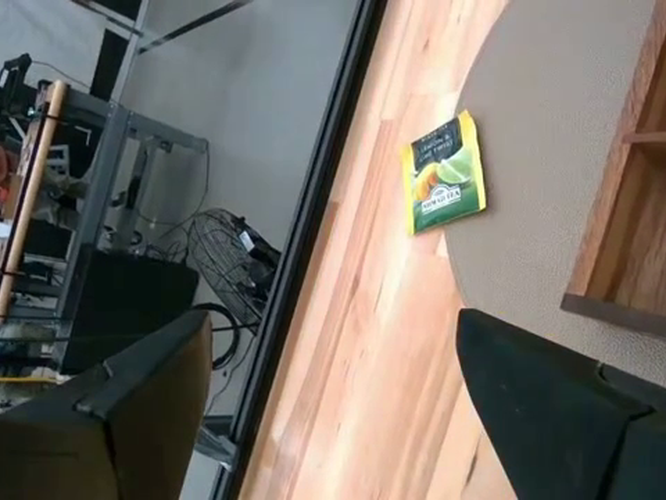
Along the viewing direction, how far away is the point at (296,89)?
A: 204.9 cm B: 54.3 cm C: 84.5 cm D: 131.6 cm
A
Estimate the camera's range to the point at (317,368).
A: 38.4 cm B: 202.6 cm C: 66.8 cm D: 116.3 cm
A
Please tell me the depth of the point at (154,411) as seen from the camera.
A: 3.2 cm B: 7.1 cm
B
